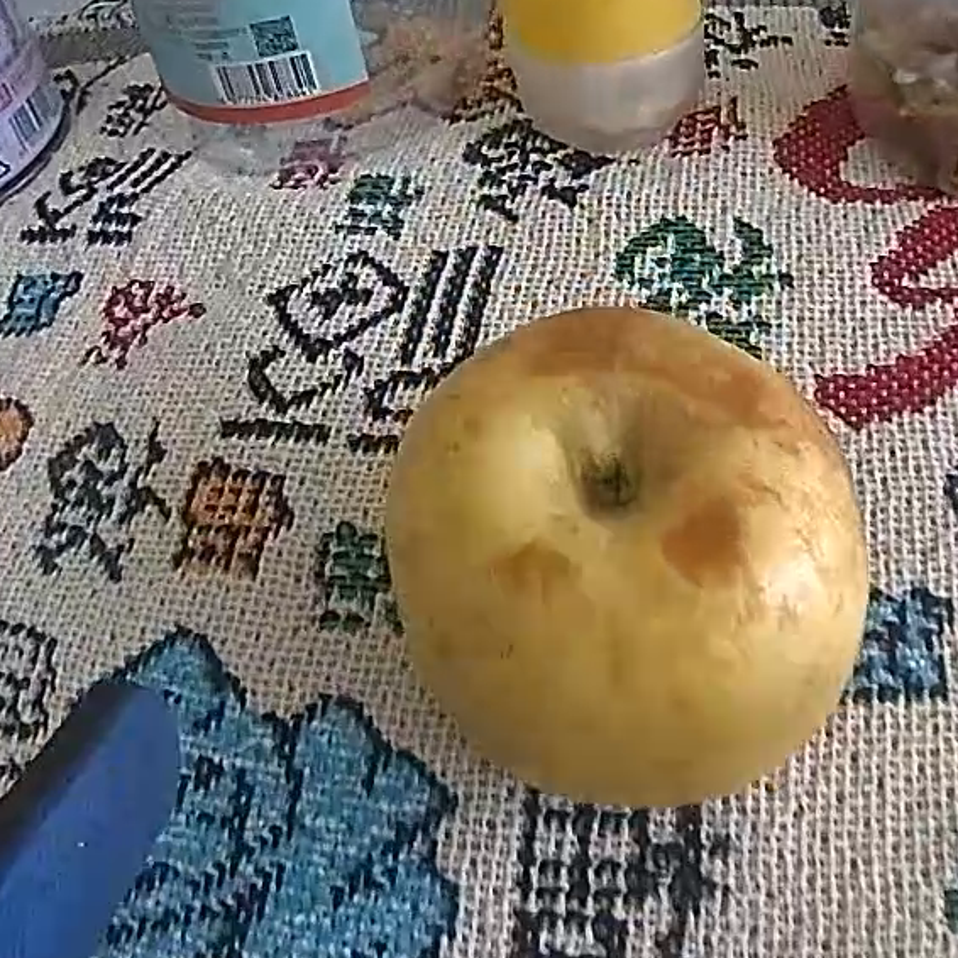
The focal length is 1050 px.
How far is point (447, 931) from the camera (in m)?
0.131
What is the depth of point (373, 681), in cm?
15.7
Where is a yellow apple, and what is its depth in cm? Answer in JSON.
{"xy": [628, 556], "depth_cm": 11.4}
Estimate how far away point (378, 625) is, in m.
0.164
